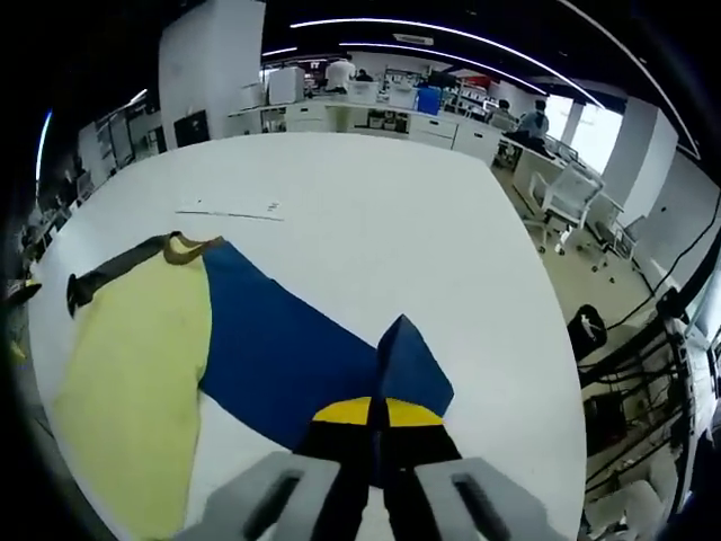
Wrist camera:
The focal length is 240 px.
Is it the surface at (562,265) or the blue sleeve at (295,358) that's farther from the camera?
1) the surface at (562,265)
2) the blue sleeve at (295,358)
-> 1
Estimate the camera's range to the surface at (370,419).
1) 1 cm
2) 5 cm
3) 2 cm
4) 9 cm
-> 4
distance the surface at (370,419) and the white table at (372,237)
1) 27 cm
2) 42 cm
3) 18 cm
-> 1
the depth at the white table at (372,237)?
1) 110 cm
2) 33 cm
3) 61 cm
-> 2
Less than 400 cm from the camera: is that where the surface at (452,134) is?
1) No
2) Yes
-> 2
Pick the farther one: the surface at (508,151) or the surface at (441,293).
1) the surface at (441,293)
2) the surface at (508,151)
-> 2
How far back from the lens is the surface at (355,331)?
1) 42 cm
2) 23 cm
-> 2
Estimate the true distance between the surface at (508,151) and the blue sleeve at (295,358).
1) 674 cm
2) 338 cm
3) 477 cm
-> 3
